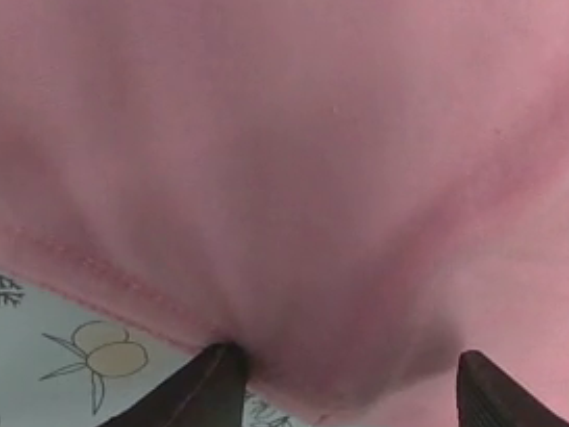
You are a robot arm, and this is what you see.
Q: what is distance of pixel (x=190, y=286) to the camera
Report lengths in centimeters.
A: Maybe 13.9 centimeters.
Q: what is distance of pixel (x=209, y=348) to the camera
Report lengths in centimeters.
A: Maybe 14.1 centimeters.
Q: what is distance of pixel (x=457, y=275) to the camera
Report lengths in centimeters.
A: Maybe 13.9 centimeters.
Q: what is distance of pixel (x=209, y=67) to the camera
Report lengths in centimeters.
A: Maybe 11.5 centimeters.
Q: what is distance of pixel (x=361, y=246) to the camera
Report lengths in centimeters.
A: Maybe 13.5 centimeters.
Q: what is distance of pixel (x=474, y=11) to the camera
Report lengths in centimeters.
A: Maybe 11.2 centimeters.
